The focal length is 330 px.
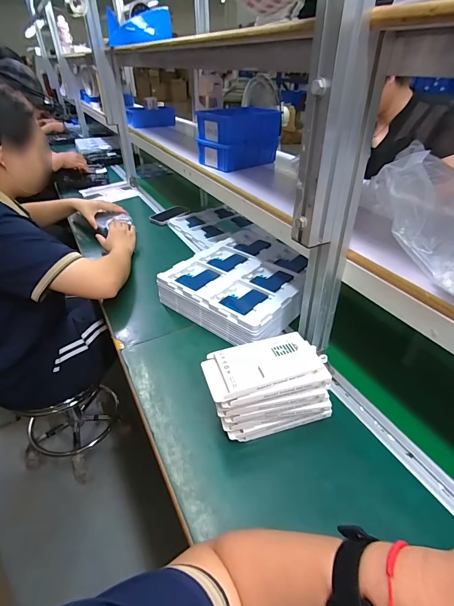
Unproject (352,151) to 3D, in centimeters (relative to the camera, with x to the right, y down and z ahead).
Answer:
(15.1, -18.3, 39.4)

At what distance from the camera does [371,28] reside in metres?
0.320

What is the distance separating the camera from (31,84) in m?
1.279

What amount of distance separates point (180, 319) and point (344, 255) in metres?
0.379

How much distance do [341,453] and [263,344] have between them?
7.63 inches

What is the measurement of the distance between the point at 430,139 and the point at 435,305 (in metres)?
0.859

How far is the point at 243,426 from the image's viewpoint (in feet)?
1.539

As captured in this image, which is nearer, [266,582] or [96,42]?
[266,582]

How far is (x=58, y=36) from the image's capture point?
6.077 feet

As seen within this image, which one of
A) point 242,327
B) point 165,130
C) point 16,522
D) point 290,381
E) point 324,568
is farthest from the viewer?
point 165,130

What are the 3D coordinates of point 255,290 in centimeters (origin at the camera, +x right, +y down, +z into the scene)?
(6.1, -2.6, 69.1)

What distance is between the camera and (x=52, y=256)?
0.694 m

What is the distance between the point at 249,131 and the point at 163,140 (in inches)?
26.78

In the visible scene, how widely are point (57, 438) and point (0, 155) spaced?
99.7 cm

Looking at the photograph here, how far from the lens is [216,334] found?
66.6cm

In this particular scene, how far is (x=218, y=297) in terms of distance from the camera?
669 mm

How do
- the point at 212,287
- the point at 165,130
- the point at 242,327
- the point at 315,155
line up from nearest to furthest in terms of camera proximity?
the point at 315,155 → the point at 242,327 → the point at 212,287 → the point at 165,130

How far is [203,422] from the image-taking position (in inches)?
20.26

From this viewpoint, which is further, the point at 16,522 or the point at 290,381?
the point at 16,522

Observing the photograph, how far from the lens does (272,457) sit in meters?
0.480

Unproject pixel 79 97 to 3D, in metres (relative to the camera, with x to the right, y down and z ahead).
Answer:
(-0.944, -1.314, 2.086)

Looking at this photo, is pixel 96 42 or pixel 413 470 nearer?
pixel 413 470

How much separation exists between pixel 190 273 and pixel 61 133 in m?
2.219
